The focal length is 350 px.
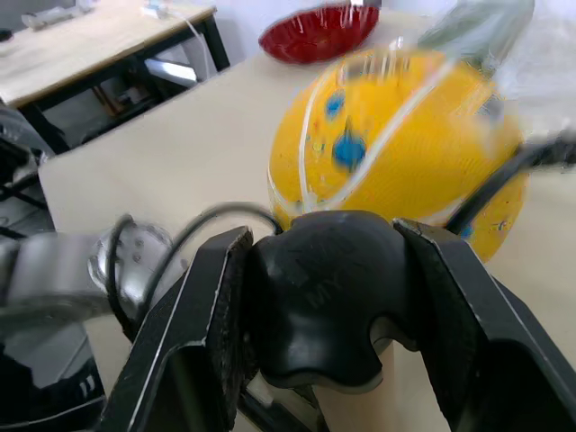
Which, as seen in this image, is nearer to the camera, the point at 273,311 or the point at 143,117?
the point at 273,311

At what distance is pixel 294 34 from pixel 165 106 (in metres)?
0.331

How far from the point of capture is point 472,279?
6.3 cm

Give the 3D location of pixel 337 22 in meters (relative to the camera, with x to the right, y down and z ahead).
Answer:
(0.110, -0.417, 0.762)

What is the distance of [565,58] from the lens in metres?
0.409

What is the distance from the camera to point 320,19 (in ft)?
2.575

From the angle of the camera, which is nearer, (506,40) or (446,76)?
(446,76)

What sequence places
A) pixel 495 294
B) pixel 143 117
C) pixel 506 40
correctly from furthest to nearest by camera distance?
1. pixel 143 117
2. pixel 506 40
3. pixel 495 294

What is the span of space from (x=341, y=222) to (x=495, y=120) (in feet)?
0.558

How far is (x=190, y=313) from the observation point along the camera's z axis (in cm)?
6.2

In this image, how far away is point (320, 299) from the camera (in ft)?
0.229

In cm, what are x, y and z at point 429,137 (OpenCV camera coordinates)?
(7.6, -4.1, 18.8)

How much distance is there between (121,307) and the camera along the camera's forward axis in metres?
0.238

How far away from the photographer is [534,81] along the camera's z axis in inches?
15.42

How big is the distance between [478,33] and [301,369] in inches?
20.50

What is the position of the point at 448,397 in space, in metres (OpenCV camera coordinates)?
(0.030, 0.034, 0.065)

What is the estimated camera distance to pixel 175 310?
63 millimetres

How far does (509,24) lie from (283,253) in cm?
53.4

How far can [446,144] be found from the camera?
0.615 ft

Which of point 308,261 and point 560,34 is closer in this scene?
point 308,261

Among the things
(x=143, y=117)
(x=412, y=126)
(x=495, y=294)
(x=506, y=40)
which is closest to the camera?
(x=495, y=294)

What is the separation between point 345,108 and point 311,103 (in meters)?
0.027

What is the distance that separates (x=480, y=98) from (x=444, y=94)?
0.081 ft
